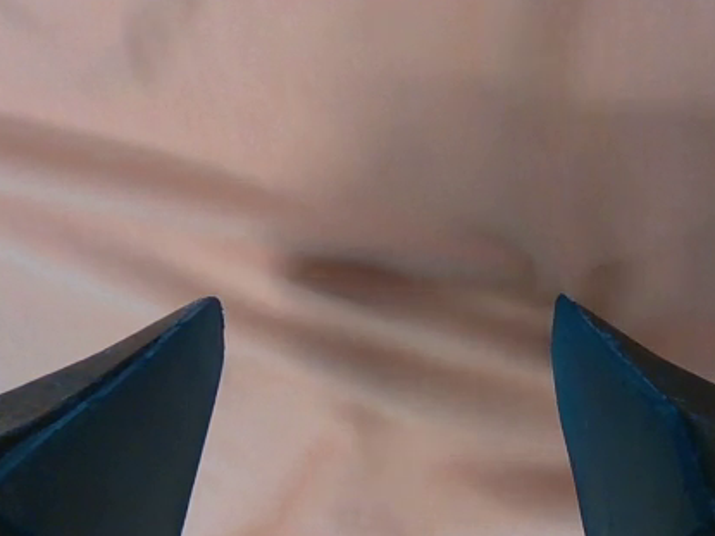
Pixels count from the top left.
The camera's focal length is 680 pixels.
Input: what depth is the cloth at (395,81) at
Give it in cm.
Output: 13.7
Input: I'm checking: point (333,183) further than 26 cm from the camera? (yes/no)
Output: no
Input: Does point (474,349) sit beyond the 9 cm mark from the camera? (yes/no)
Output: yes
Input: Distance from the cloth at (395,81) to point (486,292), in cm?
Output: 5.2
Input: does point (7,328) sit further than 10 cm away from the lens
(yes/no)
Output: yes
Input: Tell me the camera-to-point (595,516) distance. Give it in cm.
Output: 11.2
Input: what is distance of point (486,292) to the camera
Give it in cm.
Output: 15.5
